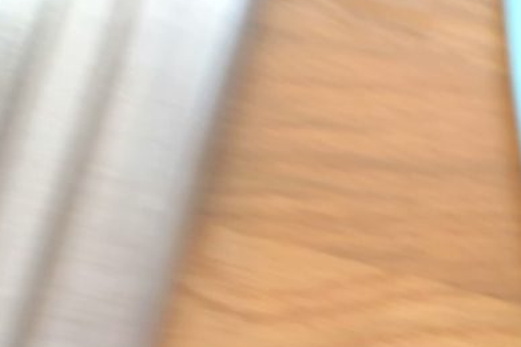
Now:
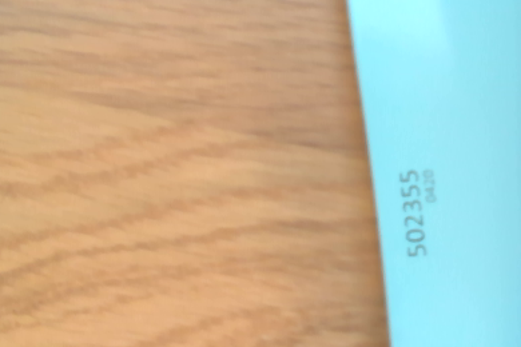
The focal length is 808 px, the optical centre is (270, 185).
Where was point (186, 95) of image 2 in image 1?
[395, 250]
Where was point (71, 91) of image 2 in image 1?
[305, 241]
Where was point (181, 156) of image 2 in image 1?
[388, 299]
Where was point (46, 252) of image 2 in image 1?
out of view
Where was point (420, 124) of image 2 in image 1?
out of view
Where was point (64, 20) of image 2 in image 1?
[304, 185]
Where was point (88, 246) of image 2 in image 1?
out of view
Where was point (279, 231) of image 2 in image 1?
out of view
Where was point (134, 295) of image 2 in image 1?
out of view
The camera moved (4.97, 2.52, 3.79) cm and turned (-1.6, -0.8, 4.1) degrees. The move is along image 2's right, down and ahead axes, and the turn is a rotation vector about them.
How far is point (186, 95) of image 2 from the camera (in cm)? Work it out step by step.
Same point in image 1: (395, 250)
Lens distortion: small
With the camera's turn undone = (395, 250) rotated by (1.6, 0.8, -4.1) degrees = (410, 218)
Parallax in x = 410 - 186 = 224 px
Pixels from centre = 410 - 270 = 140 px
Depth = (focal length * move right - pixels from centre * move ahead) / parallax = (808 * 4.97 - 140 * 3.79) / 224 = (4015.76 - 530.6) / 224 = 3485.16 / 224 = 15.6 cm
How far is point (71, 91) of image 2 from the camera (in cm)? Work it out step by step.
Same point in image 1: (305, 241)
Lens distortion: small
With the camera's turn undone = (305, 241) rotated by (1.6, 0.8, -4.1) degrees = (319, 215)
Parallax in x = 319 - 71 = 248 px
Pixels from centre = 319 - 270 = 49 px
Depth = (focal length * move right - pixels from centre * move ahead) / parallax = (808 * 4.97 - 49 * 3.79) / 248 = (4015.76 - 185.71) / 248 = 3830.05 / 248 = 15.4 cm
